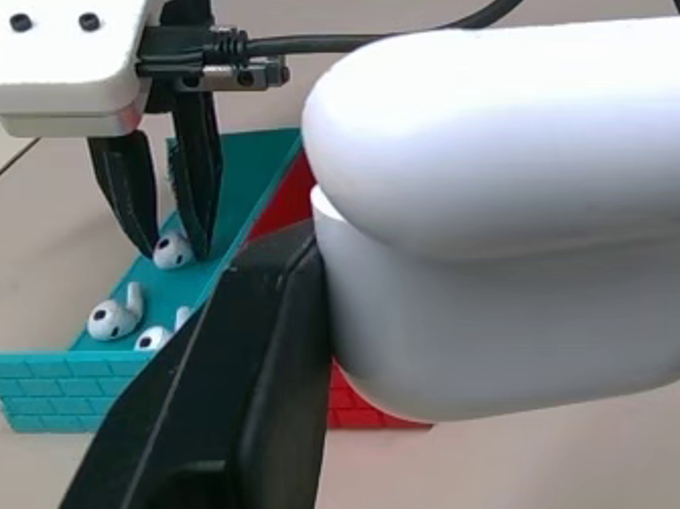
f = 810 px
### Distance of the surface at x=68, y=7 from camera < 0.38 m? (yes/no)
Yes.

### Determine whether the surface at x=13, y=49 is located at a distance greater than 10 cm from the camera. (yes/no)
Yes.

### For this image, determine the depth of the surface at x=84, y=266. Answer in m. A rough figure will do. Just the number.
0.37

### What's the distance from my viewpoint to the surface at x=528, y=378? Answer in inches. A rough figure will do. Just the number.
4

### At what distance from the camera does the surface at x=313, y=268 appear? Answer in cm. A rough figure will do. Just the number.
9

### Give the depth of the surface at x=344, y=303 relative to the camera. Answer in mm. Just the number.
88

